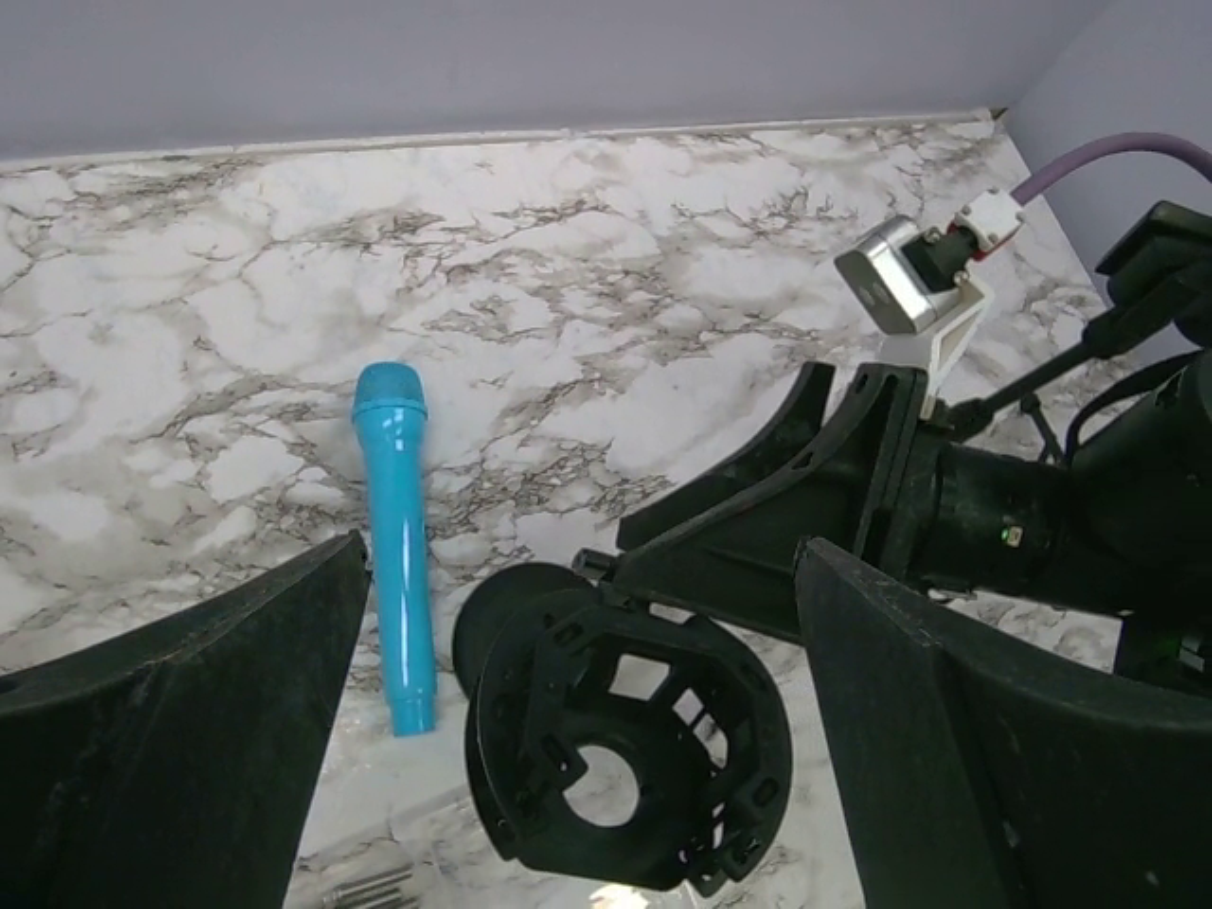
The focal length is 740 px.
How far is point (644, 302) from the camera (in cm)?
61.4
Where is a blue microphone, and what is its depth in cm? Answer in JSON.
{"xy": [389, 398], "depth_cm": 47.1}
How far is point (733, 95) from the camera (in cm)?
69.7
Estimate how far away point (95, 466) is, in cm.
45.3
